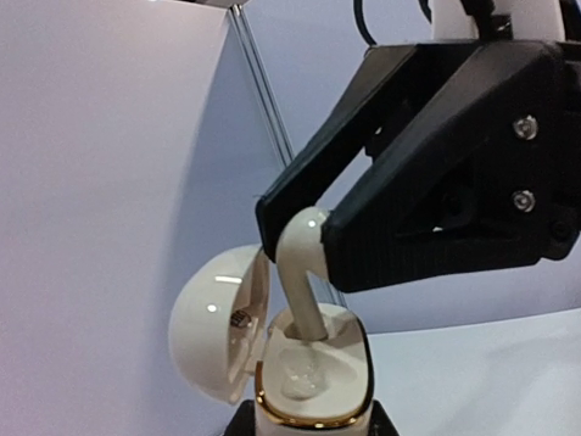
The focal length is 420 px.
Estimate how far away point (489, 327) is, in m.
0.778
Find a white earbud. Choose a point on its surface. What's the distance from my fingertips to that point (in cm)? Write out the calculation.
Where the fingertips would meet: pixel (309, 418), depth ≈ 9.3 cm
White earbud: pixel (299, 270), depth ≈ 8.7 cm
Forward = object depth - fingertip depth = 8.7 - 9.3 = -0.6 cm
Right of the fingertips ≈ -0.2 cm
Down from the fingertips ≈ -3.9 cm
Total distance = √(forward² + right² + down²) = √((-0.6)² + (-0.2)² + (-3.9)²) = 4.0 cm
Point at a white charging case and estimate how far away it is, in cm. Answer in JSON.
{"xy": [311, 435], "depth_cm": 6.5}
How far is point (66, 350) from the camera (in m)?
0.543
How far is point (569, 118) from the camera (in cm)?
10.2
